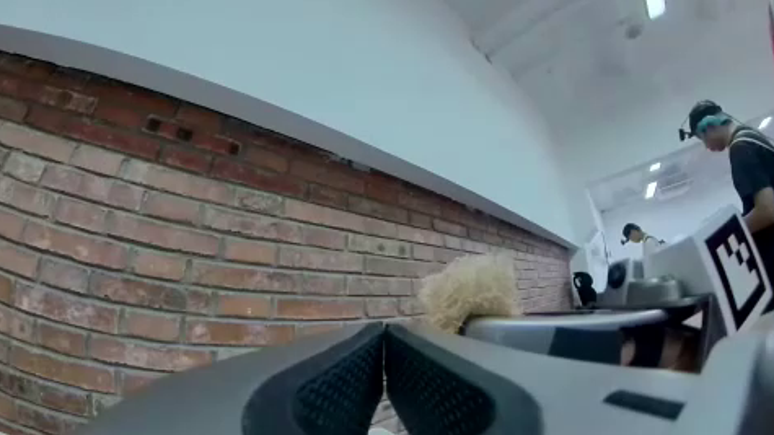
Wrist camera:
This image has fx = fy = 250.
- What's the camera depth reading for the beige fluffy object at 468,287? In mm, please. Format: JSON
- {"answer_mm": 120}
